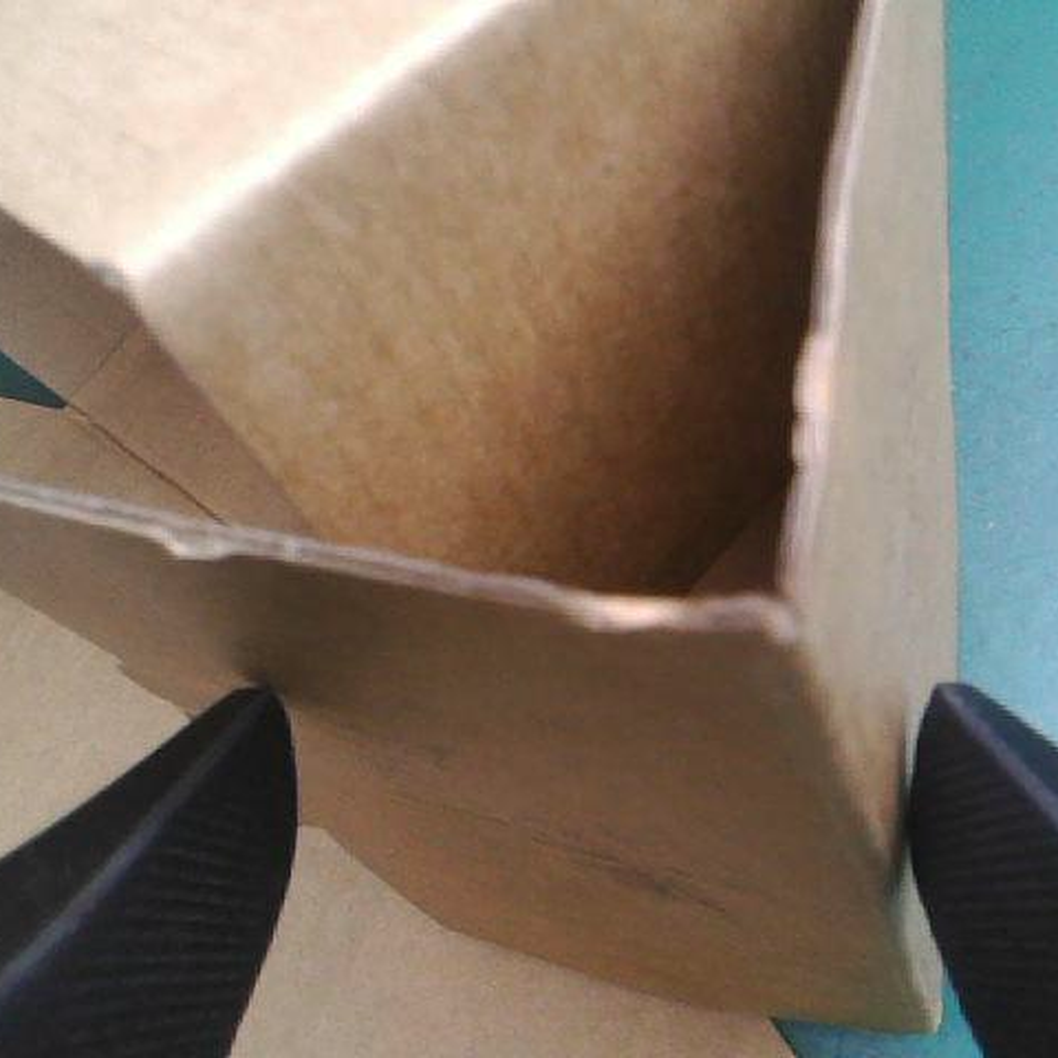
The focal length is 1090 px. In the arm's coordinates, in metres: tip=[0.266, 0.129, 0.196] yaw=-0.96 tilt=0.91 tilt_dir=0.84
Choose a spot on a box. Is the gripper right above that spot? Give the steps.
Box: at (499, 660)
Where the gripper would land: (593, 763)
Error right in the picture: about 0.002 m
Error up in the picture: about -0.002 m
Picture right, in the arm's axes = (cos(yaw), sin(yaw)) = (cos(-0.96), sin(-0.96)) = (0.574, -0.819)
Picture up, in the arm's axes = (-sin(yaw), cos(yaw)) = (0.819, 0.574)
Move = error right * picture right + error up * picture up = 0.002 * (0.574, -0.819) + (-0.002) * (0.819, 0.574) = (0.000, -0.003) m
New position = tip + move = (0.266, 0.129) + (0.000, -0.003) = (0.266, 0.126) m
Length of the move = sqrt(0.000^2 + (-0.003)^2) = 0.003 m
Lined up (within 0.02 m)? 0.003 < 0.02, so yes
